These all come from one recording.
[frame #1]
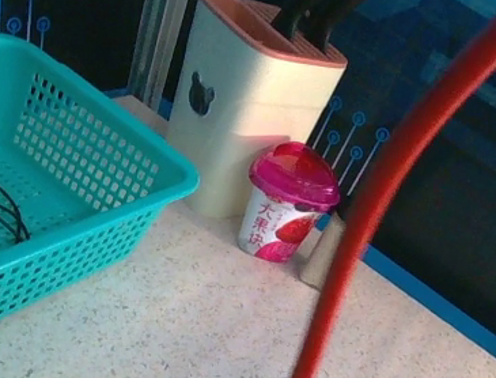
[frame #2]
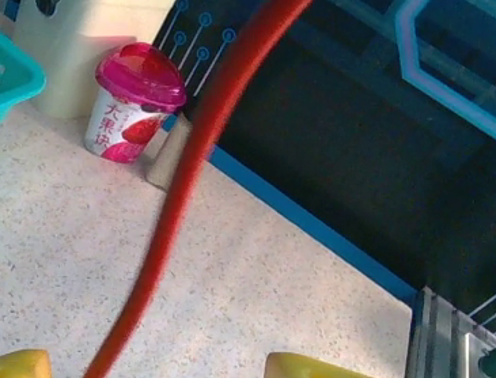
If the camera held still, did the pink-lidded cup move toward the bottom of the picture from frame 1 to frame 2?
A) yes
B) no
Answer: B
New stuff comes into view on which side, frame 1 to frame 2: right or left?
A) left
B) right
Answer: B
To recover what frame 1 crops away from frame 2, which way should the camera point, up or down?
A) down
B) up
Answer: A
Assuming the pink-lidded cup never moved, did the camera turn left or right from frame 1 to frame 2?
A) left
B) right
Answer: B
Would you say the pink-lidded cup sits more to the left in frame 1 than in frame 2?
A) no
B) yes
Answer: A
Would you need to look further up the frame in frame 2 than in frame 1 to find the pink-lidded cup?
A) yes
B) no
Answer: A
